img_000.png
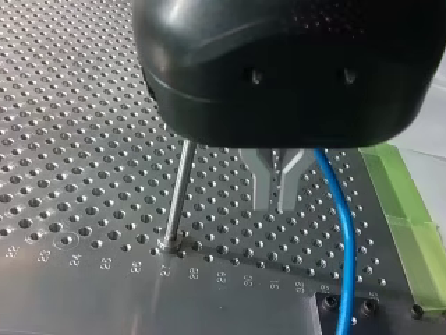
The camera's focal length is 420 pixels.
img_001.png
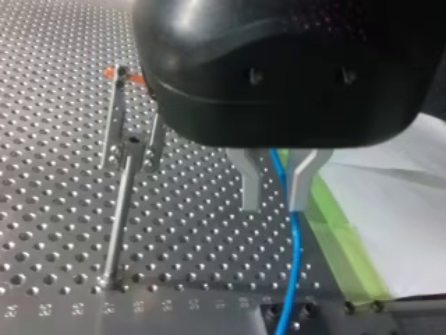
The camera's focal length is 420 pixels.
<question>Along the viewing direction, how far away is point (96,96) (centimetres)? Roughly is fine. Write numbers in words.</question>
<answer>fifty-one centimetres</answer>
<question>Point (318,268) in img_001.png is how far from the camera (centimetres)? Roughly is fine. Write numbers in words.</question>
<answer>thirty-eight centimetres</answer>
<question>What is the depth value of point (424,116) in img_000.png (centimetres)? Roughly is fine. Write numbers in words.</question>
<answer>fifty-eight centimetres</answer>
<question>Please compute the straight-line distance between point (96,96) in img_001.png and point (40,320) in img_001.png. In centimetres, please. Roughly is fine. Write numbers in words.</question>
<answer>thirty centimetres</answer>
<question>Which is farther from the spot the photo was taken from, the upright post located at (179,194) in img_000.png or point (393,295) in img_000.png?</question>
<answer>point (393,295) in img_000.png</answer>
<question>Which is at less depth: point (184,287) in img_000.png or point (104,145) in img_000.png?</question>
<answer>point (184,287) in img_000.png</answer>
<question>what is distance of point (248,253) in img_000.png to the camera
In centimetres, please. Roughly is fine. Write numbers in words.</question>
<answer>thirty-three centimetres</answer>
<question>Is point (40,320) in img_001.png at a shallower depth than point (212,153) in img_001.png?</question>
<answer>yes</answer>
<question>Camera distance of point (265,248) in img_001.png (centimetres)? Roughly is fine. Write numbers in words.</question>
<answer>thirty-eight centimetres</answer>
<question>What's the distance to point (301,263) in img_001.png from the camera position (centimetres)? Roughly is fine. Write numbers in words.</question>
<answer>thirty-eight centimetres</answer>
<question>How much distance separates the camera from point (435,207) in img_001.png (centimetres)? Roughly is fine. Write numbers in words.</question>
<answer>fifty-two centimetres</answer>
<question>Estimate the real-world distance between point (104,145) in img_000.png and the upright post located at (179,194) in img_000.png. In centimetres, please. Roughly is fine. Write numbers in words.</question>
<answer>thirteen centimetres</answer>
